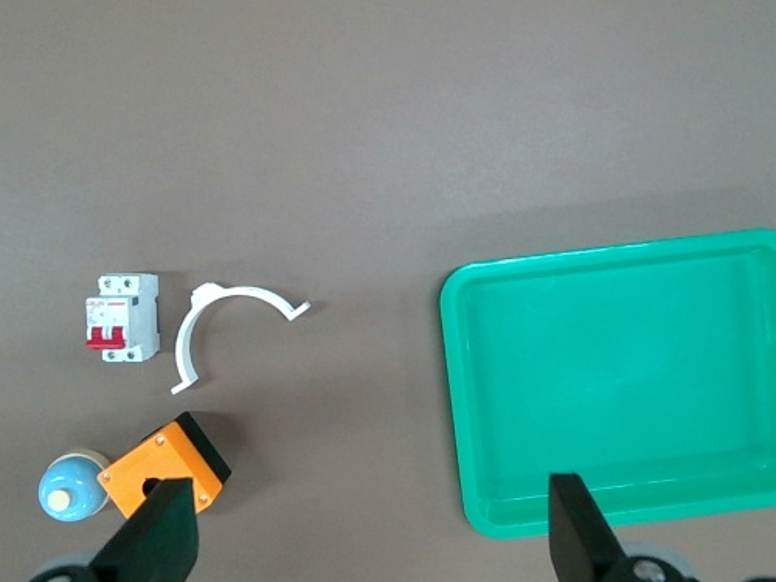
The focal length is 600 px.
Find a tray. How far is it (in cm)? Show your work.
Pixel: (641, 367)
Edges: (614, 247), (647, 521)
Apparent size = √((647 − 614)² + (521 − 247)²) = 276 px
Actual size ≈ 26.2 cm
Distance from the camera = focal length × actual size / apparent size = 600 × 26.2 / 276 = 57.0 cm
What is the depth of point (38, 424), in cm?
57.8
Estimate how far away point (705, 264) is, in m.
0.569
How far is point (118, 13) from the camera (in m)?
0.549
